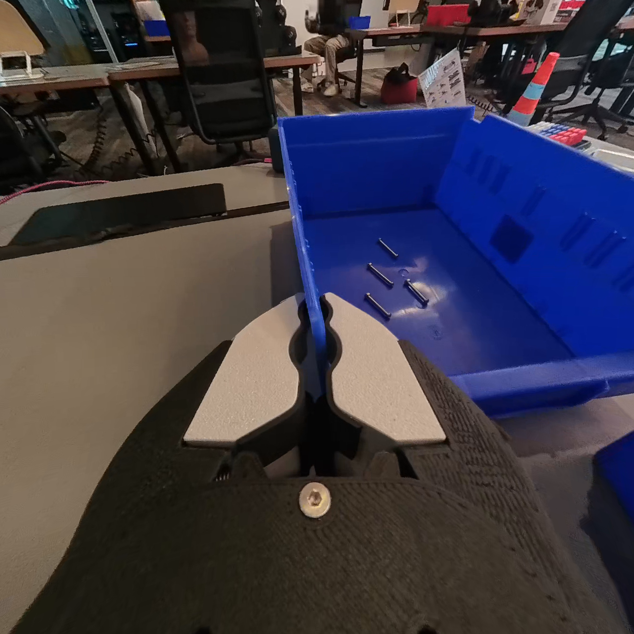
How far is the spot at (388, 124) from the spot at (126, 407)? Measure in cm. 34.9 centimeters.
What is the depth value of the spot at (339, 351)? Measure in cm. 9.1 centimeters.
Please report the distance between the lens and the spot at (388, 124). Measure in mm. 280 millimeters.
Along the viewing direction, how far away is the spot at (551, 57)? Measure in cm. 128.1 centimeters.
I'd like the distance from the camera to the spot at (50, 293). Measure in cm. 25.7 centimeters.
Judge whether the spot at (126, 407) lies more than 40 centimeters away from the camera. No.
